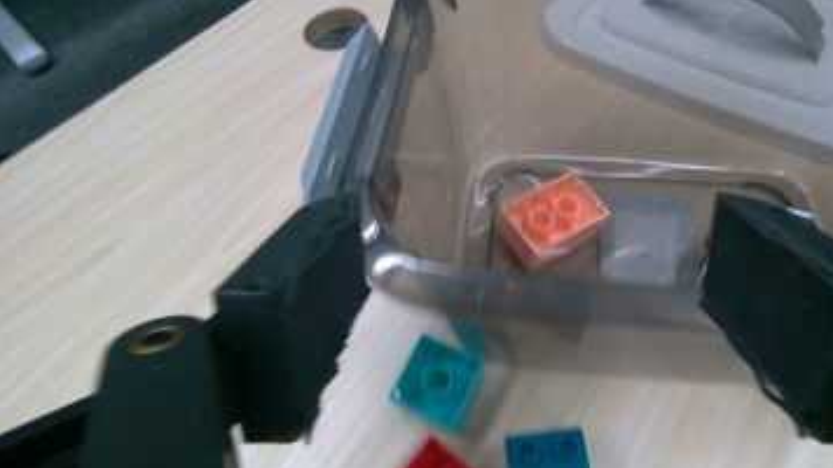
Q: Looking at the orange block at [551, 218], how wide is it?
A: 5.1 cm
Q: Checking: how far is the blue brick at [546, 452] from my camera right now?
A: 19.9 cm
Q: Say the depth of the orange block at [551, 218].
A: 26.5 cm
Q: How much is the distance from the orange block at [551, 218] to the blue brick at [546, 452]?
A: 11.2 cm
